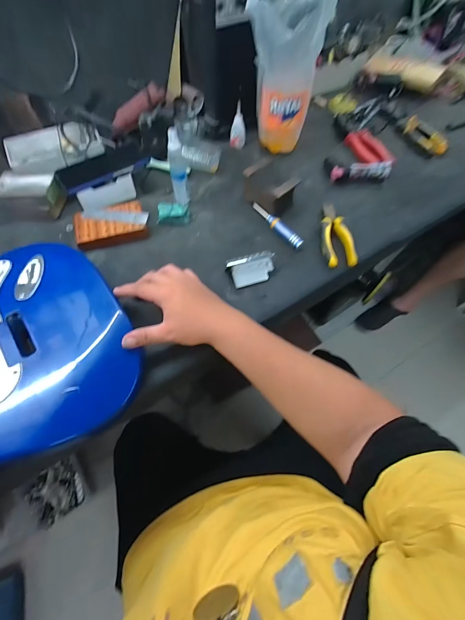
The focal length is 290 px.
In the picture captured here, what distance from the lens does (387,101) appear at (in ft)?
2.419

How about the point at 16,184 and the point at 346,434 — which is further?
the point at 16,184

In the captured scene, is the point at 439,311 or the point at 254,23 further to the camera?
the point at 439,311

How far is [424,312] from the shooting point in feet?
4.589

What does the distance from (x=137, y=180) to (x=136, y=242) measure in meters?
0.172

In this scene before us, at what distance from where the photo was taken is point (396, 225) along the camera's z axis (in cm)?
53.2

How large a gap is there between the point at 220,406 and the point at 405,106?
1.058 meters

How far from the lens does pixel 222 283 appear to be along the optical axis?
0.491 meters

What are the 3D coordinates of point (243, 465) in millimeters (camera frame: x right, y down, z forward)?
(27, 376, 696)

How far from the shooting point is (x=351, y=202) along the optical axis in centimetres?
59.2

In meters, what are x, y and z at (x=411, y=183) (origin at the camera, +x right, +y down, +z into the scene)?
(0.380, -0.268, 0.611)

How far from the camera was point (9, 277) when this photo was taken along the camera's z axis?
43.3 centimetres

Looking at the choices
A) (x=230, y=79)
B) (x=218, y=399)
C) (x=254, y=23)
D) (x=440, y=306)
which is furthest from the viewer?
(x=440, y=306)

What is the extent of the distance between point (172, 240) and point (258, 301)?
0.201m

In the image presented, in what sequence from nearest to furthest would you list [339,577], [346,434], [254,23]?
1. [339,577]
2. [346,434]
3. [254,23]

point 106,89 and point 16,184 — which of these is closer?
point 16,184

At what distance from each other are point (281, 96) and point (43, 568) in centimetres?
137.4

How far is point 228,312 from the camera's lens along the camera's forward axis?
40.9cm

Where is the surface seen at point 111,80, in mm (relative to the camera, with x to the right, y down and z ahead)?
(-253, -480, 602)

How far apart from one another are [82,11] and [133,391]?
664 millimetres

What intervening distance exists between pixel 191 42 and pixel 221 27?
0.108m

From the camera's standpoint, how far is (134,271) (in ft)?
1.620

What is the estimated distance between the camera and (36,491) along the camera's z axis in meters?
0.917
